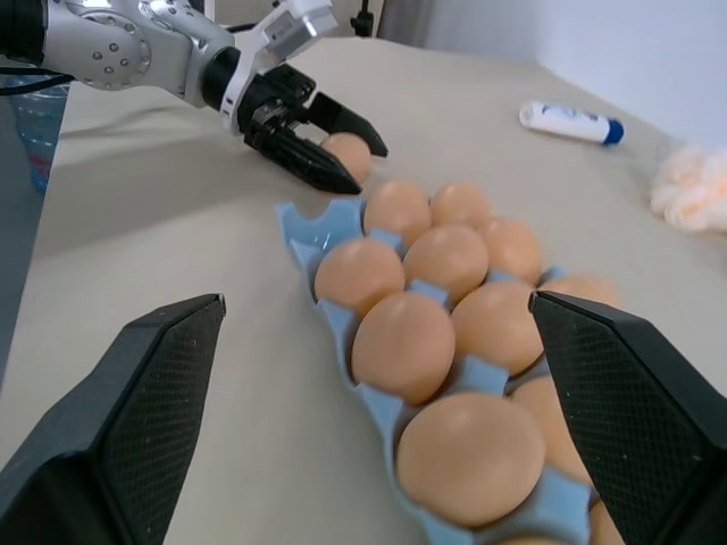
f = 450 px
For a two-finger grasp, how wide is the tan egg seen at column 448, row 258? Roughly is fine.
0.04 m
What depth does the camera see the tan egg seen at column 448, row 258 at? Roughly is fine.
0.23 m
